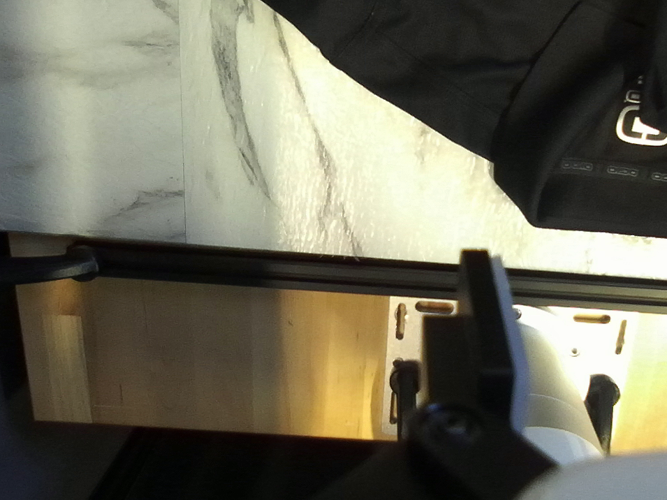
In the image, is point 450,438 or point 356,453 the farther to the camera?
point 356,453

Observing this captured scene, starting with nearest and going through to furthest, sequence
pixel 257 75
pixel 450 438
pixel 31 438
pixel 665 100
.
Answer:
pixel 450 438
pixel 665 100
pixel 257 75
pixel 31 438

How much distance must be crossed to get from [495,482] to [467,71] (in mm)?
438

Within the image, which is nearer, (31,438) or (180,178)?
(180,178)

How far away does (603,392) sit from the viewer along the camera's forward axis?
22.18 inches

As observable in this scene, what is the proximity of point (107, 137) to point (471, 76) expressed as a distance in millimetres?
253

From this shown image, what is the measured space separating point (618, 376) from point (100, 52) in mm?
441

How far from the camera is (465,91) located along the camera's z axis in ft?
1.646

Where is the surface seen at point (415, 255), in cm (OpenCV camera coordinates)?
(6.1, 0.4, 54.8)

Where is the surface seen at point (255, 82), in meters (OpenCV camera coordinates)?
(-0.051, -0.112, 0.519)

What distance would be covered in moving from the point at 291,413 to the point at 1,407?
25.2 centimetres

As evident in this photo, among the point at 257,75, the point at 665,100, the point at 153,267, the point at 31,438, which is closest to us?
the point at 665,100

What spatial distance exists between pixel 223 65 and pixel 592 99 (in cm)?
24.3

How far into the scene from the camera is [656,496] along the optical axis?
0.225 feet

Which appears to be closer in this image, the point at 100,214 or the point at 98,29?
the point at 98,29

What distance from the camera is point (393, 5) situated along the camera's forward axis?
488 millimetres

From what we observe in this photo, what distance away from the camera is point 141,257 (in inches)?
22.16

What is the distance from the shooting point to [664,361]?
1.831ft

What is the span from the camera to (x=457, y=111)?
50.7 cm

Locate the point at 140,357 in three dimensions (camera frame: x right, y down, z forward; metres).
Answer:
(-0.152, 0.085, 0.608)

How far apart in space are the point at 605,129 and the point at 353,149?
0.170m

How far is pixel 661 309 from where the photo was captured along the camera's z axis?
1.733 feet

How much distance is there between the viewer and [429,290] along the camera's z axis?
1.787ft
